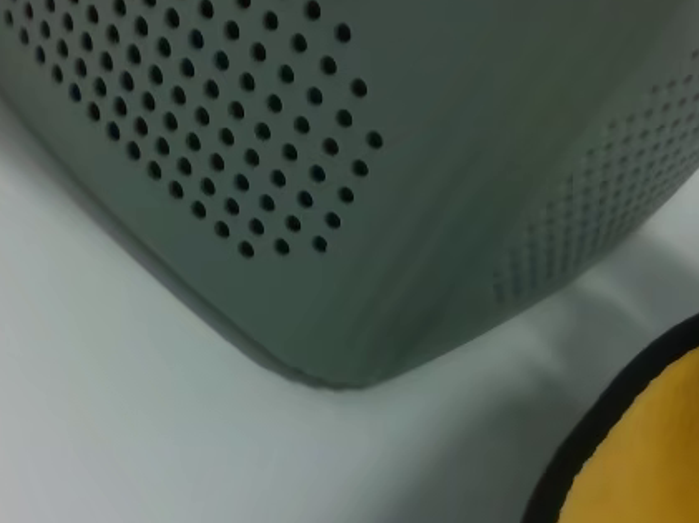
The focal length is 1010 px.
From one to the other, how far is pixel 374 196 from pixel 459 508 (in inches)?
4.66

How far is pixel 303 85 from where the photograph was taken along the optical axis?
0.922 ft

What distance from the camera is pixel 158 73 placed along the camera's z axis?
319 millimetres

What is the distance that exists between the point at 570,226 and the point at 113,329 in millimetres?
157

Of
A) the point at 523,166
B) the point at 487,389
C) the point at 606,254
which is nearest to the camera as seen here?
the point at 523,166

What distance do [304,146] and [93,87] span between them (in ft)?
0.29

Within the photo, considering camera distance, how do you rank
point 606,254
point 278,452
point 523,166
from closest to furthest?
point 523,166 < point 278,452 < point 606,254

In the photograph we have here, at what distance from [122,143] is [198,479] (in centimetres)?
11.6

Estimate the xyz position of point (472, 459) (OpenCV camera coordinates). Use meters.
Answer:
(0.043, 0.070, 0.359)

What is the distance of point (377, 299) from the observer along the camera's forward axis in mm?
311

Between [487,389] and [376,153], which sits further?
[487,389]

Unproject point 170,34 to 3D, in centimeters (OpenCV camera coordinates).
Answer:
(-5.3, -6.8, 30.3)

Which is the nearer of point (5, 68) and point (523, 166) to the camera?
point (523, 166)

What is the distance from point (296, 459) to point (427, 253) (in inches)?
3.28

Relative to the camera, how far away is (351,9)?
0.26 meters

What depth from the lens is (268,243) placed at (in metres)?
0.32

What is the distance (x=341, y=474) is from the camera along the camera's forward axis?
329 millimetres

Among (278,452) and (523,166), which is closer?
(523,166)

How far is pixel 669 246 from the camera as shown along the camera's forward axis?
1.695 ft

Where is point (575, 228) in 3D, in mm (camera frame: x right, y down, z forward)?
(78, -11, 361)

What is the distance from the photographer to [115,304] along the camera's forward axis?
339mm

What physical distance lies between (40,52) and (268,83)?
0.371 ft

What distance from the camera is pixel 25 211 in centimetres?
35.2
